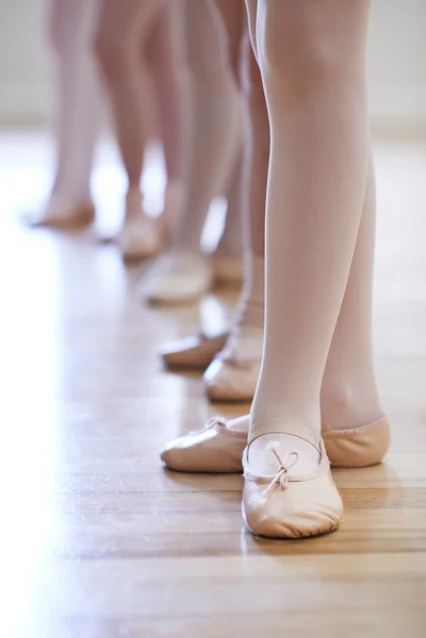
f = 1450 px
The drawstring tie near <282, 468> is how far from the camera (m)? Roughly 1.198 m.
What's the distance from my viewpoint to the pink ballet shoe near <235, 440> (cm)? Roughly 130.4 cm.
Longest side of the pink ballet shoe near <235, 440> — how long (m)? Roughly 0.202 m.
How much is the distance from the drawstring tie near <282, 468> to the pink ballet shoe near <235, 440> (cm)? Roughly 11.3 cm.
